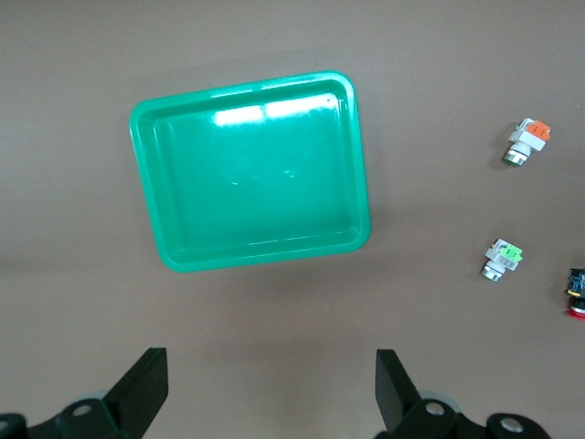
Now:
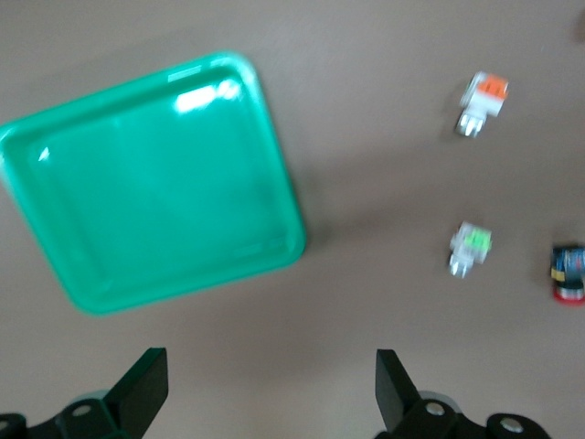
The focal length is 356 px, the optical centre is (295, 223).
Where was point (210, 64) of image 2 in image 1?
[319, 79]
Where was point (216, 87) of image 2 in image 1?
[317, 98]
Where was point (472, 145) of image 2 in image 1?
[515, 174]
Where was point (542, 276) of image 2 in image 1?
[560, 292]
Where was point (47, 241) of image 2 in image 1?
[153, 203]
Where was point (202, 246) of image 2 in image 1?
[279, 227]
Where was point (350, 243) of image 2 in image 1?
[403, 242]
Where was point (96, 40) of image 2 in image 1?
[230, 48]
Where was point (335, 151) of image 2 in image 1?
[404, 163]
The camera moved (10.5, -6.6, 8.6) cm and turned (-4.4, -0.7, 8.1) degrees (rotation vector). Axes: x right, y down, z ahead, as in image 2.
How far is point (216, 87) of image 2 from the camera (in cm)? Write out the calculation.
Same point in image 1: (317, 98)
Lens distortion: small
Corrected for the turn = (317, 98) rotated by (4.4, 0.7, -8.1) degrees = (302, 64)
Shift in x = 302 − 216 = 86 px
Pixels from centre = 302 − 295 = 7 px
Depth = (focal length × move right − pixels from centre × move ahead) ÷ shift = (356 × 10.5 − 7 × 8.6) ÷ 86 = (3738 − 60.2) ÷ 86 = 3677.8 ÷ 86 = 42.8 cm
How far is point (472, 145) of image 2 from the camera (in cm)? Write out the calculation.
Same point in image 1: (515, 174)
Lens distortion: small
Corrected for the turn = (515, 174) rotated by (4.4, 0.7, -8.1) degrees = (514, 114)
Shift in x = 514 − 472 = 42 px
Pixels from centre = 514 − 295 = 219 px
Depth = (focal length × move right − pixels from centre × move ahead) ÷ shift = (356 × 10.5 − 219 × 8.6) ÷ 42 = (3738 − 1883.4) ÷ 42 = 1854.6 ÷ 42 = 44.2 cm
